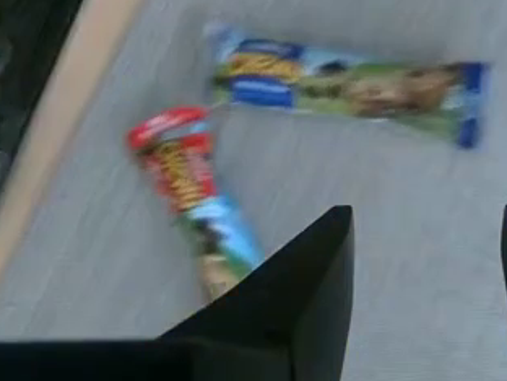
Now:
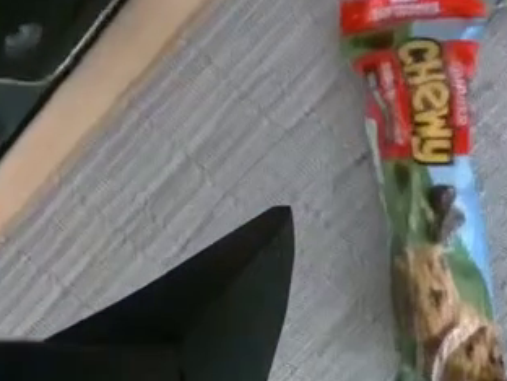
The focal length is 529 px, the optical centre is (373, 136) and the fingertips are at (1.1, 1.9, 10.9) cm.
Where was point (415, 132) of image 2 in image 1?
[174, 194]
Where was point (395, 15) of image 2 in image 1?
[155, 132]
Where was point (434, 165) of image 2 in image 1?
[192, 208]
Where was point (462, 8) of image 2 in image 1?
[189, 116]
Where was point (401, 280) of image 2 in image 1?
[201, 283]
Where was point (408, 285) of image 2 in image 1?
[205, 285]
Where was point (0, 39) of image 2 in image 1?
out of view
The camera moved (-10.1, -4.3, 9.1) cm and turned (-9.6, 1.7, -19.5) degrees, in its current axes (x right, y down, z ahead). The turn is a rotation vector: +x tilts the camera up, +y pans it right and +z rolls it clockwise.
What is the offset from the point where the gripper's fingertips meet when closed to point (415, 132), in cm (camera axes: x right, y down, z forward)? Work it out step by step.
In image 1: (174, 194)
Lens distortion: small
Without the rotation = (174, 194) rotated by (9.6, -1.7, 19.5) degrees = (162, 33)
Disparity in x = 162 - 415 = -253 px
Pixels from centre = 162 - 373 = -211 px
Depth = (focal length · move right - pixels from centre · move ahead) / disparity = (529 · (-10.1) - (-211) · 9.1) / (-253) = (-5342.9 - (-1920.1)) / (-253) = -3422.8 / (-253) = 13.5 cm
Right of the camera = (x - centre x) · depth / focal length = (415 - 373) · 13.5 / 529 = 1.1 cm
Down from the camera = (y - centre y) · depth / focal length = (132 - 136) · 13.5 / 529 = -0.1 cm
Offset = (right, down, depth) - fingertips = (1.1, -0.1, 13.5) - (1.1, 1.9, 10.9) = (0.0, -2.0, 2.6) cm
Between the fingers? no
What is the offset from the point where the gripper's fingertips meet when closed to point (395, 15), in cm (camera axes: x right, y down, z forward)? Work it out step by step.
In image 1: (155, 132)
Lens distortion: small
Without the rotation = (155, 132) rotated by (9.6, -1.7, 19.5) degrees = (160, -35)
Disparity in x = 160 - 395 = -235 px
Pixels from centre = 160 - 373 = -213 px
Depth = (focal length · move right - pixels from centre · move ahead) / disparity = (529 · (-10.1) - (-213) · 9.1) / (-235) = (-5342.9 - (-1938.3)) / (-235) = -3404.6 / (-235) = 14.5 cm
Right of the camera = (x - centre x) · depth / focal length = (395 - 373) · 14.5 / 529 = 0.6 cm
Down from the camera = (y - centre y) · depth / focal length = (15 - 136) · 14.5 / 529 = -3.3 cm
Offset = (right, down, depth) - fingertips = (0.6, -3.3, 14.5) - (1.1, 1.9, 10.9) = (-0.5, -5.2, 3.6) cm
Between the fingers? no
